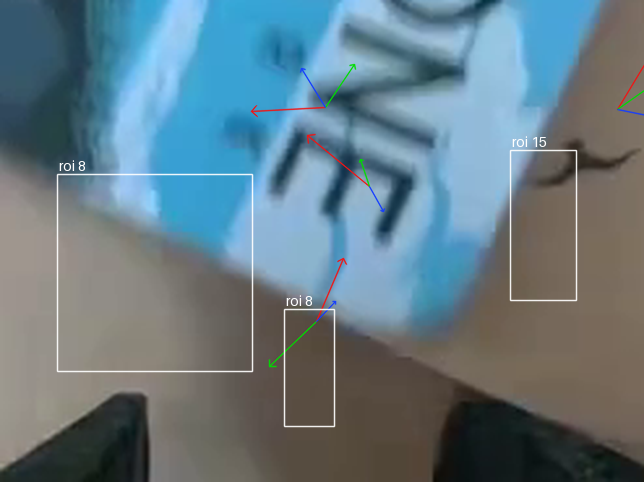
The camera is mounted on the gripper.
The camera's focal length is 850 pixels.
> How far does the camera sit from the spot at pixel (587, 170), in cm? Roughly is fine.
The camera is 10 centimetres from the spot at pixel (587, 170).
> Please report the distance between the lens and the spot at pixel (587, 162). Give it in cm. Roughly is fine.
The camera is 10 centimetres from the spot at pixel (587, 162).
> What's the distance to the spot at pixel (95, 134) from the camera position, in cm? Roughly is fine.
It's roughly 10 centimetres from the lens.
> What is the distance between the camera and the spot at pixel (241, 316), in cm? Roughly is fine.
Roughly 10 centimetres.
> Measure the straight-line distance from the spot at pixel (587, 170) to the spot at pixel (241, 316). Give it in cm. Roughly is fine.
Around 4 centimetres.
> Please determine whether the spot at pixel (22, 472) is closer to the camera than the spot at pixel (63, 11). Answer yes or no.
yes
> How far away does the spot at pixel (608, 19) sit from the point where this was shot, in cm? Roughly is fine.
Approximately 10 centimetres.
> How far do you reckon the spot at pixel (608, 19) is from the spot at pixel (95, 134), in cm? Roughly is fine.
~6 centimetres
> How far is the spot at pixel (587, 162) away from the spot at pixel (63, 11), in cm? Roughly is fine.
Looks like 6 centimetres.
